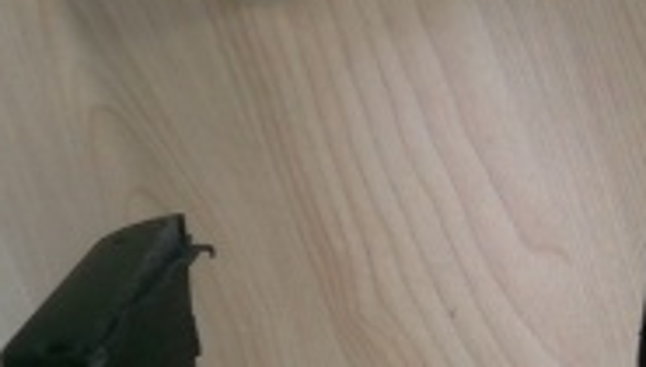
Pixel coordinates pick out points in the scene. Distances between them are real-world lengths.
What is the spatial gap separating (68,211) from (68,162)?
0.63 inches

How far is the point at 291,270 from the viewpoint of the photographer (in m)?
0.256

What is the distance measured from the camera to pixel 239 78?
9.95 inches

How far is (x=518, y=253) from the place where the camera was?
257mm

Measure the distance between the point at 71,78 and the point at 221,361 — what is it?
0.106m

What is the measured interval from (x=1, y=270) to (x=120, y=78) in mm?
75

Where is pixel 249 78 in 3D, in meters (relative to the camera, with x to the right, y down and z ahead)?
(-0.024, -0.034, 0.253)

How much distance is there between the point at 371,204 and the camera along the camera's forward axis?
0.255 meters

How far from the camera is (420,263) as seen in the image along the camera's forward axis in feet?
0.842

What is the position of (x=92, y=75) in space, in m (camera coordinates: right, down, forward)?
(-0.074, -0.035, 0.252)

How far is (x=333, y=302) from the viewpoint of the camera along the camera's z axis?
0.843 ft

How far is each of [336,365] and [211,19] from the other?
12.3cm

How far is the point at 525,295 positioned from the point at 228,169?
11.0cm

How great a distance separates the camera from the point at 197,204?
25.5 cm

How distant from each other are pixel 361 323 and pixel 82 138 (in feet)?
0.364

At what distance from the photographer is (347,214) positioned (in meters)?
0.255

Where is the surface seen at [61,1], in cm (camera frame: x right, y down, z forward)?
(-8.4, -5.8, 25.1)

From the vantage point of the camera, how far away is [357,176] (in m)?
0.255
